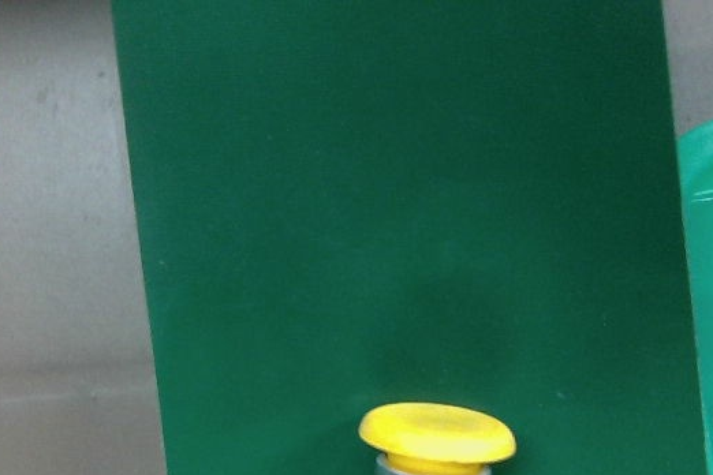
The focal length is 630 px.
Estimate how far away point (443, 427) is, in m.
0.16
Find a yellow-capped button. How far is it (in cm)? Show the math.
Position in the image: (429, 440)
Edges: (359, 431), (513, 450)
Size in pixels = sqrt((513 - 359)^2 + (450 - 431)^2) = 155 px
Actual size: about 4.0 cm
Depth = focal length * actual size / size in pixels = 630 * 4.0 / 155 = 16.3 cm
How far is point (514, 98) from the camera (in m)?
0.17
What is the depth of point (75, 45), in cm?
23.8
